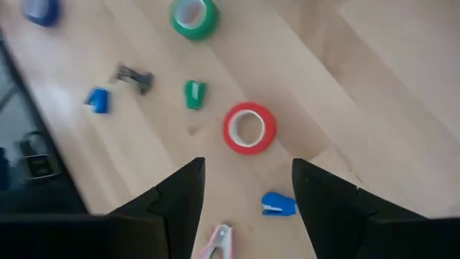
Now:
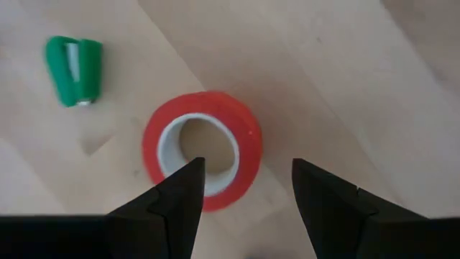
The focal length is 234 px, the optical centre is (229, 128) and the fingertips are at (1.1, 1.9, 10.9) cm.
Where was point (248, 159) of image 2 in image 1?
[268, 133]
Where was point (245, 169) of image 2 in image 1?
[266, 135]
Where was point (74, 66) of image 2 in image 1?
[195, 92]
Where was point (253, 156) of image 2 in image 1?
[271, 132]
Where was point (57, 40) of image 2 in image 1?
[191, 81]
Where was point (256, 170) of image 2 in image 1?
[272, 138]
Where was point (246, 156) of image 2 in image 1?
[267, 129]
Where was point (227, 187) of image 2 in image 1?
[257, 144]
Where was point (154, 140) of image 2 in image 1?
[228, 123]
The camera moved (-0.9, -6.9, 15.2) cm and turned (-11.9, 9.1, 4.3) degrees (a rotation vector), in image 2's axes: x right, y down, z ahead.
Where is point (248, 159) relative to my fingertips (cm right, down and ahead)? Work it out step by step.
Match in image 1: (268, 133)
Lens distortion: small
Without the rotation = (268, 133) rotated by (11.9, -9.1, -4.3) degrees = (229, 83)
Shift in y = 83 − 159 = -76 px
Pixels from centre = 83 − 128 = -45 px
Depth = (focal length × move down − pixels from centre × move ahead) ÷ shift = (234 × (-6.9) − (-45) × 15.2) ÷ (-76) = (-1614.6 − (-684)) ÷ (-76) = -930.6 ÷ (-76) = 12.2 cm
Right of the camera = (x − centre x) × depth ÷ focal length = (248 − 229) × 12.2 ÷ 234 = 1.0 cm
Down from the camera = (y − centre y) × depth ÷ focal length = (159 − 128) × 12.2 ÷ 234 = 1.6 cm
From the fingertips = (right, down, depth) − fingertips = (1.0, 1.6, 12.2) − (1.1, 1.9, 10.9) = (-0.1, -0.3, 1.3) cm
Between the fingers? maybe
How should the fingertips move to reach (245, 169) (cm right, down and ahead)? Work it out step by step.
Match in image 1: (266, 135)
Lens distortion: small
Without the rotation = (266, 135) rotated by (11.9, -9.1, -4.3) degrees = (227, 85)
Shift in y = 85 − 169 = -84 px
Pixels from centre = 85 − 128 = -43 px
Depth = (focal length × move down − pixels from centre × move ahead) ÷ shift = (234 × (-6.9) − (-43) × 15.2) ÷ (-84) = (-1614.6 − (-653.6)) ÷ (-84) = -961 ÷ (-84) = 11.4 cm
Right of the camera = (x − centre x) × depth ÷ focal length = (245 − 229) × 11.4 ÷ 234 = 0.8 cm
Down from the camera = (y − centre y) × depth ÷ focal length = (169 − 128) × 11.4 ÷ 234 = 2.0 cm
From the fingertips = (right, down, depth) − fingertips = (0.8, 2.0, 11.4) − (1.1, 1.9, 10.9) = (-0.3, 0.1, 0.5) cm
Between the fingers? yes
